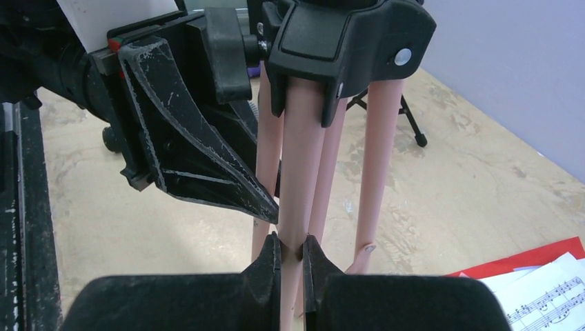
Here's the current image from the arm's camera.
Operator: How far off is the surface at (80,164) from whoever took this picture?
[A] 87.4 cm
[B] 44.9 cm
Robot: [B]
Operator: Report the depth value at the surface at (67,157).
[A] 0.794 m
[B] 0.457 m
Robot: [B]
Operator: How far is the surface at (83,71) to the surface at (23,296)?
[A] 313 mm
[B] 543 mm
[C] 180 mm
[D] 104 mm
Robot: [A]
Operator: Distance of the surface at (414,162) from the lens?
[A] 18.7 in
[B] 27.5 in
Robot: [A]
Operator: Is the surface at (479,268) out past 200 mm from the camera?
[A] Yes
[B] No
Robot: [A]
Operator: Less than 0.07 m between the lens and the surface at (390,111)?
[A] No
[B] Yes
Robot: [A]
